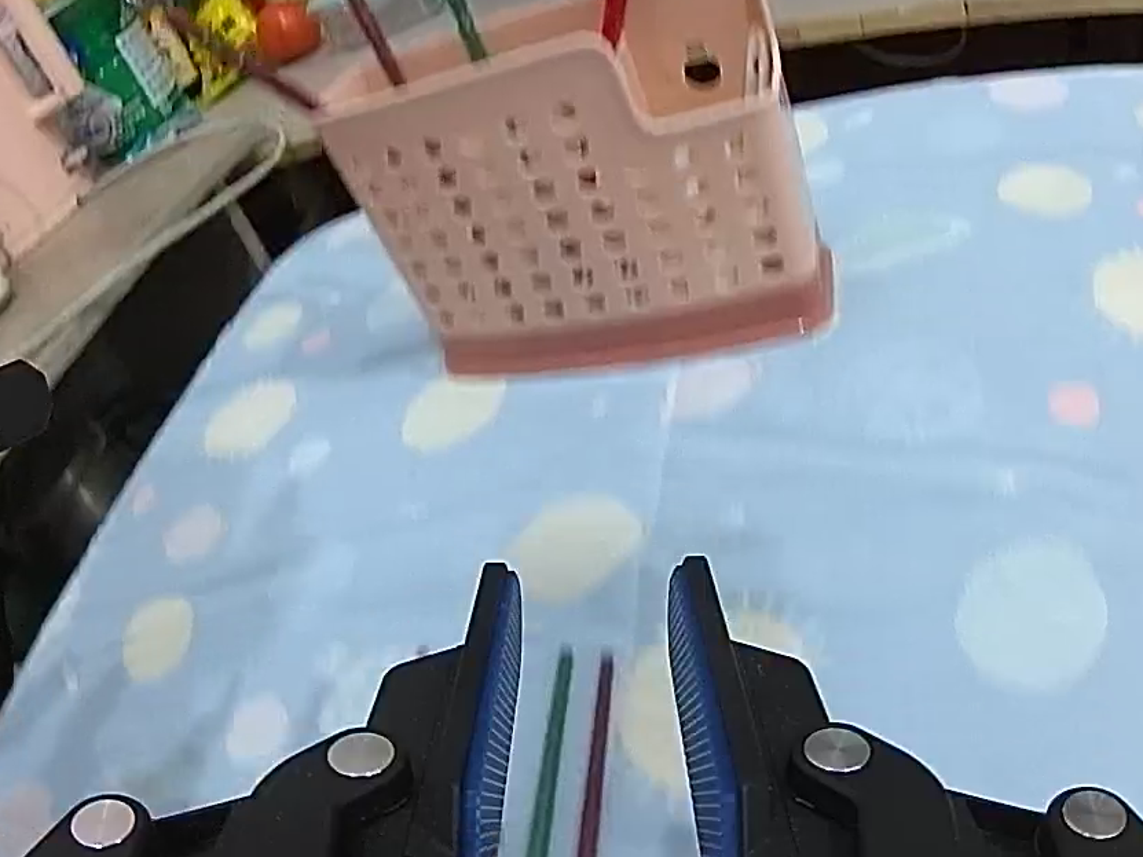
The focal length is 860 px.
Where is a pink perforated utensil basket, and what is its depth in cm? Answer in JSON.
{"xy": [574, 198], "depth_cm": 31.9}
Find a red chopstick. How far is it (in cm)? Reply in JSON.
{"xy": [589, 831], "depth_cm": 22.3}
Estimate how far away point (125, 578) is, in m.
0.379
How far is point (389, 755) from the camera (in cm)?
7.6
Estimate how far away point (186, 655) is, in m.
0.328
